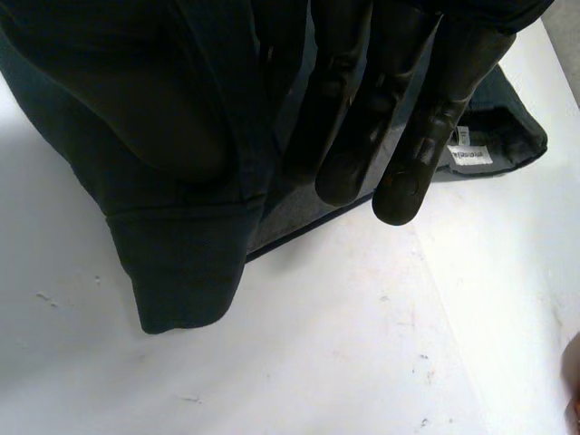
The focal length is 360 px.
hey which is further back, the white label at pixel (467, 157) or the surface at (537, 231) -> the surface at (537, 231)
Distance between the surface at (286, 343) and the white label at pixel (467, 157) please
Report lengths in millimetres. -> 208 millimetres
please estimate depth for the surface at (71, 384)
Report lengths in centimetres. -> 11.8 centimetres
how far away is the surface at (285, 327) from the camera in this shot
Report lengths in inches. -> 6.5 inches
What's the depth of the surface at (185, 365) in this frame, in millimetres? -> 137 millimetres
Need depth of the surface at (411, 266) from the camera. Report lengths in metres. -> 0.225 metres
